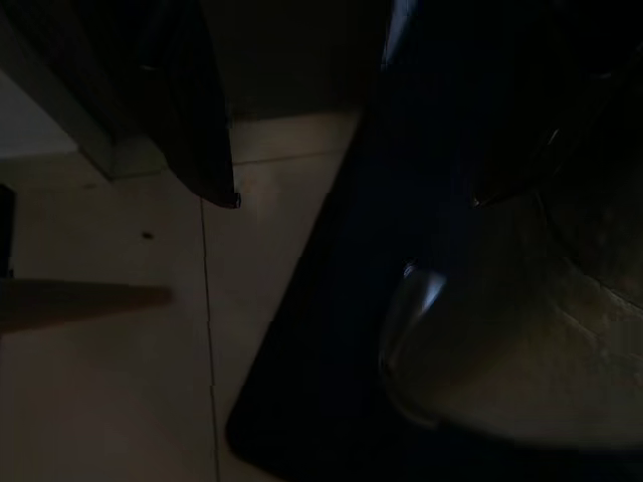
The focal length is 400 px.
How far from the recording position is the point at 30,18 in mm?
510

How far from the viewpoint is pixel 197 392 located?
585 mm

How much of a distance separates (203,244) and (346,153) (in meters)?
0.310

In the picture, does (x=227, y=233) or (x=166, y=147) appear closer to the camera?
(x=166, y=147)

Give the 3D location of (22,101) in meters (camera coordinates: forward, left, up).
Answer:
(0.552, 0.420, 0.205)

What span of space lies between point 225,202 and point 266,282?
1.772 ft

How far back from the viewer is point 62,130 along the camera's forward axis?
24.56 inches

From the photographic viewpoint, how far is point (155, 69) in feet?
0.227

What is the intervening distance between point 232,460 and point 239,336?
6.78 inches

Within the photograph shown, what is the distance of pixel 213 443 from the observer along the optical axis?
22.15 inches

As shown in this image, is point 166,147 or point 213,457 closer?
point 166,147

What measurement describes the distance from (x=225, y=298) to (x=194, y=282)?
0.187ft

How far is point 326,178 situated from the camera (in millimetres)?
720

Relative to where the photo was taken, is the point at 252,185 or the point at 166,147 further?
the point at 252,185

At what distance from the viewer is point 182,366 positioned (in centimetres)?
59.2

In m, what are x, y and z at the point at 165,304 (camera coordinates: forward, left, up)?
(0.623, 0.246, -0.090)

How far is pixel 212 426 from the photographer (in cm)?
57.2

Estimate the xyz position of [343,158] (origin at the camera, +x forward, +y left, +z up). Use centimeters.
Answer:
(73.7, -3.9, 16.6)

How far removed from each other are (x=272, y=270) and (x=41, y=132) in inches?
16.52

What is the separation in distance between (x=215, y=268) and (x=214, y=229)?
0.228ft

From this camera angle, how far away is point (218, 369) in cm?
59.9
